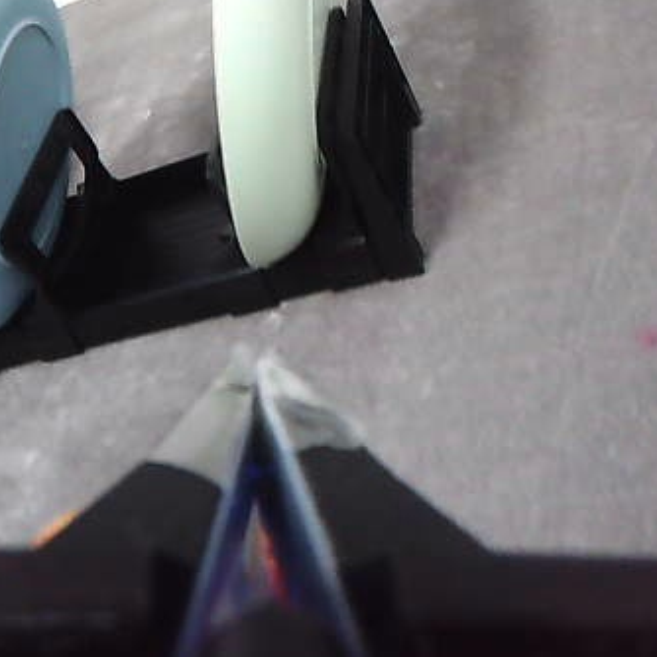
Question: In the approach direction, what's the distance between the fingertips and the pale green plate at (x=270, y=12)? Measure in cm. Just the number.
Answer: 17.6

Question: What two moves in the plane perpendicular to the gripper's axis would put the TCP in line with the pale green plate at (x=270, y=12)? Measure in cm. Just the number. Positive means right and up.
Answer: 0.5, 2.8

